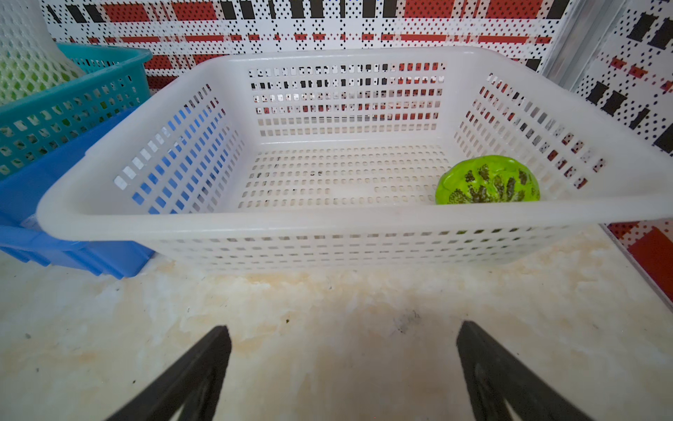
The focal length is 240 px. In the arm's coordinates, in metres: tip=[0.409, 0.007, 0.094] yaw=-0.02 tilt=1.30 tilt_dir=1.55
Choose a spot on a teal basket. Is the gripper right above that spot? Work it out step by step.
Teal basket: pixel (59, 117)
Spot straight below the gripper: (341, 395)
Gap right in the picture ≈ -0.280 m
Gap up in the picture ≈ 0.190 m
Picture right, in the arm's axes = (cos(yaw), sin(yaw)) = (cos(-0.02), sin(-0.02)) = (1.000, -0.020)
Picture up, in the arm's axes = (-sin(yaw), cos(yaw)) = (0.020, 1.000)
Move = gap right × picture right + gap up × picture up = -0.280 × (1.000, -0.020) + 0.190 × (0.020, 1.000) = (-0.276, 0.196) m
Goal = tip + move = (0.409, 0.007) + (-0.276, 0.196) = (0.133, 0.203) m
Length of the move = √((-0.276)² + 0.196²) = 0.339 m
Lined up (within 0.02 m)? 0.339 ≥ 0.02, so no
